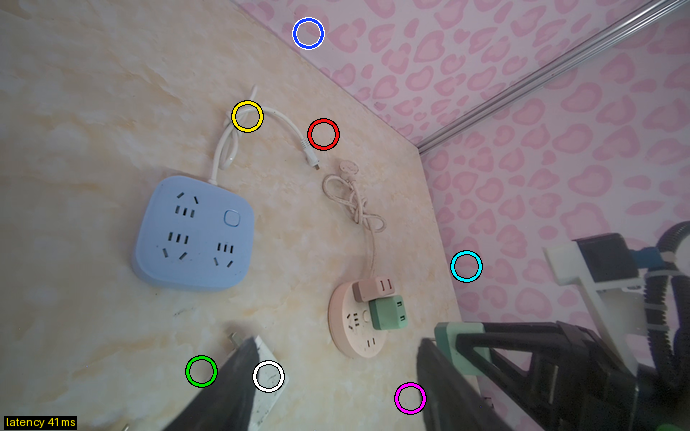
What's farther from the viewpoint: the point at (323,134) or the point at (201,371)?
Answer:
The point at (323,134) is farther.
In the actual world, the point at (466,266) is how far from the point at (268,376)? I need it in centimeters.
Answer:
I get 65.4 centimetres.
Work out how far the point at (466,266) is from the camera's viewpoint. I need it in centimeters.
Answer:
Its depth is about 71.0 centimetres.
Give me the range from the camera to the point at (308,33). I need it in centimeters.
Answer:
Approximately 49.8 centimetres.
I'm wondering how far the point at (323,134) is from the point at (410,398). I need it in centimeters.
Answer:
That's roughly 46.7 centimetres.
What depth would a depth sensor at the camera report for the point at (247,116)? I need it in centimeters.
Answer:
Depth: 35.6 centimetres.
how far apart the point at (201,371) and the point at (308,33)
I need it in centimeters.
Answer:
Somewhere around 56.3 centimetres.
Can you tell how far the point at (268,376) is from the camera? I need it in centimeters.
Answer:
It's roughly 23.2 centimetres from the lens.
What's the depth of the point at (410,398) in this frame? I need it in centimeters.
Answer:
40.4 centimetres, roughly.
